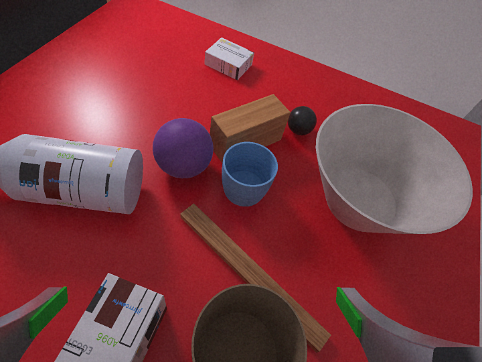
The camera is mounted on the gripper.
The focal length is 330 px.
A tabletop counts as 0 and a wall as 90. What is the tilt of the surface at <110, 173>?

~23 deg

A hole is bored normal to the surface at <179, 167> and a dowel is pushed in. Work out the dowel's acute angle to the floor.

~14 deg

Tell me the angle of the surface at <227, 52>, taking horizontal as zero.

~0 deg

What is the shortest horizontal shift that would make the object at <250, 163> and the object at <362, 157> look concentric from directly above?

~15 centimeters

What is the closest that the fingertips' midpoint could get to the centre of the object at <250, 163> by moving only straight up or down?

~19 centimeters

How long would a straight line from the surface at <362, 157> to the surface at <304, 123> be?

~9 centimeters

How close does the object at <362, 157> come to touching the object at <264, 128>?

~6 centimeters

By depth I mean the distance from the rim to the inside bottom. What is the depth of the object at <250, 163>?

~5 centimeters

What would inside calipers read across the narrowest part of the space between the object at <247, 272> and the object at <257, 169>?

~3 centimeters

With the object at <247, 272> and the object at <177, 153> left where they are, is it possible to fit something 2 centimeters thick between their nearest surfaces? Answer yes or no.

yes

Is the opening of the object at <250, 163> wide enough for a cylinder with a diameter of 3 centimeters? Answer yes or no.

yes

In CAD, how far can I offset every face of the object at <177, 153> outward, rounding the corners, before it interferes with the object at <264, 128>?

~1 centimeter

